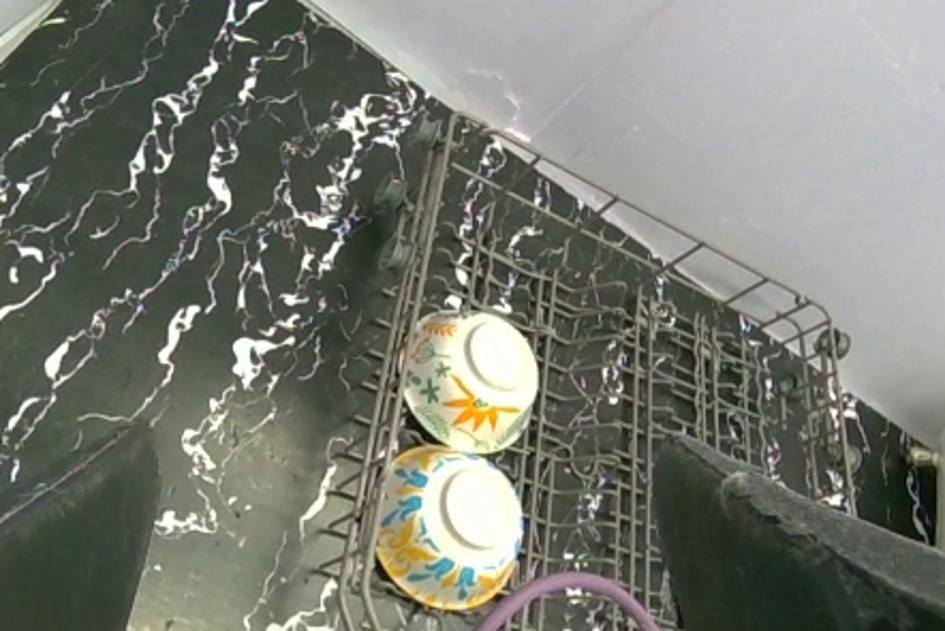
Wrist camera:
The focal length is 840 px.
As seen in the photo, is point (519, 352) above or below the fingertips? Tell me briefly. Point (519, 352) appears above the fingertips in the photo.
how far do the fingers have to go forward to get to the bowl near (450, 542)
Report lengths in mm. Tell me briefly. 178 mm from the fingertips.
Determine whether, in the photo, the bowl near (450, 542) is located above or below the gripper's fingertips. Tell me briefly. In the photo, the bowl near (450, 542) is below the gripper's fingertips.
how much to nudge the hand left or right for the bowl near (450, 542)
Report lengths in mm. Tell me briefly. Approximately 26 mm right.
